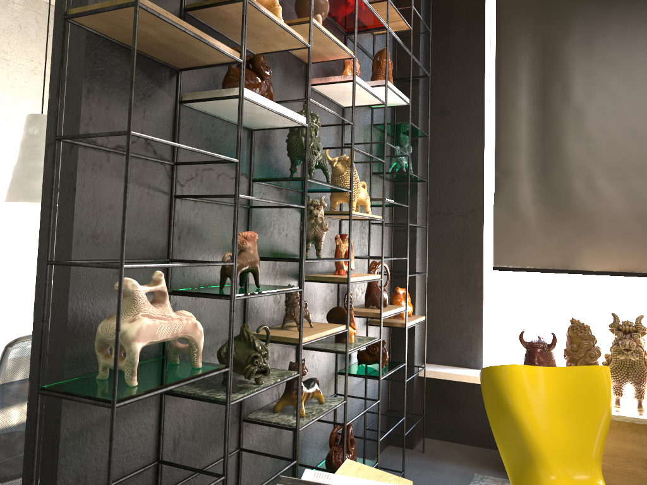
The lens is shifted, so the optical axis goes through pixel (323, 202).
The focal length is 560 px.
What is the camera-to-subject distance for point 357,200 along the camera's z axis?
3.07m

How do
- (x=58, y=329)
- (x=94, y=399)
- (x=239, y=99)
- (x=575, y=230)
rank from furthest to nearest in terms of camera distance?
1. (x=575, y=230)
2. (x=239, y=99)
3. (x=58, y=329)
4. (x=94, y=399)

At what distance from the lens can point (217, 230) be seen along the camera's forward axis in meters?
2.19

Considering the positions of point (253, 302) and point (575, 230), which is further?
point (575, 230)

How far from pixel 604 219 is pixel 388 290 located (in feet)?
5.19

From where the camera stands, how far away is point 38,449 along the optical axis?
1541 mm

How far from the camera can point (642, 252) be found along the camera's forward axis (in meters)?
3.79

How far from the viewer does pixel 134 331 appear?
151 centimetres

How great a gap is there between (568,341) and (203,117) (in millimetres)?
2562

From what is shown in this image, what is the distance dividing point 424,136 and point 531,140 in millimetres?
800

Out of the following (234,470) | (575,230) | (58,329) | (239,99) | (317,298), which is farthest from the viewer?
(575,230)

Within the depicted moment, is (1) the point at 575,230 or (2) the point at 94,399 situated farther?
(1) the point at 575,230

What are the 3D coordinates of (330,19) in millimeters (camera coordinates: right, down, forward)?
(38, -1032, 3166)

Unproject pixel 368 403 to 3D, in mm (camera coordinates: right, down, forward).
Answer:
(296, 1338, 3714)

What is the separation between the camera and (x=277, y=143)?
2629 millimetres

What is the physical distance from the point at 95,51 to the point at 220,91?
16.7 inches

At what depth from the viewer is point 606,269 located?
3870 millimetres

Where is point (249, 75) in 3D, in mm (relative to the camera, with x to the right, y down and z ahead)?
(-271, -463, 2044)

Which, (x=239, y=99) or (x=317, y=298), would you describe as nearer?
(x=239, y=99)

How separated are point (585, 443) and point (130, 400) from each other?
2.26m

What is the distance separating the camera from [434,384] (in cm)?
430

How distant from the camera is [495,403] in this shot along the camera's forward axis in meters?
2.78

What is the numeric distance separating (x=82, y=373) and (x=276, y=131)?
4.56 ft
